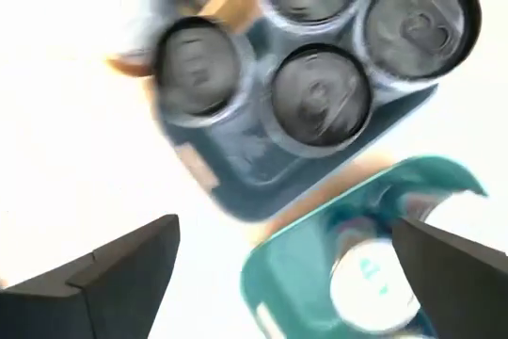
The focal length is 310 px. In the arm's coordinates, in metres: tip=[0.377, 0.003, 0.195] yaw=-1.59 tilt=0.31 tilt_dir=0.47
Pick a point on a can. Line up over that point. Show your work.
Can: pixel (203, 62)
Going straight down, the gripper lands at: (297, 178)
Offset right in the image ≈ -0.044 m
Offset up in the image ≈ 0.069 m
Image right, in the arm's axes = (cos(yaw), sin(yaw)) = (cos(-1.59), sin(-1.59)) = (-0.019, -1.000)
Image up, in the arm's axes = (-sin(yaw), cos(yaw)) = (1.000, -0.019)
Move = offset right · image right + offset up · image up = -0.044 · (-0.019, -1.000) + 0.069 · (1.000, -0.019) = (0.070, 0.043) m
Goal = tip + move = (0.377, 0.003) + (0.070, 0.043) = (0.447, 0.046) m
Distance to move = √(0.070² + 0.043²) = 0.082 m
Lined up already (within 0.02 m)? 0.082 ≥ 0.02, so no
